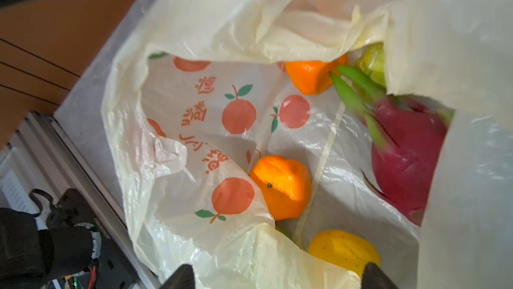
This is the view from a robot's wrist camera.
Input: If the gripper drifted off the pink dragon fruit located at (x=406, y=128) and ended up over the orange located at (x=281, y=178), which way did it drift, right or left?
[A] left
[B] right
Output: A
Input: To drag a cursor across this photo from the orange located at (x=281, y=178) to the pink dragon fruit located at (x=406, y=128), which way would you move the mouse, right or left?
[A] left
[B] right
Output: B
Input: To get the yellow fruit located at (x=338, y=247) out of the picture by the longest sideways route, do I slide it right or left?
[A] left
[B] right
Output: A
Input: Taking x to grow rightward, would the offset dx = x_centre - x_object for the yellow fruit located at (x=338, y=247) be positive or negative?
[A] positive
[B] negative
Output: B
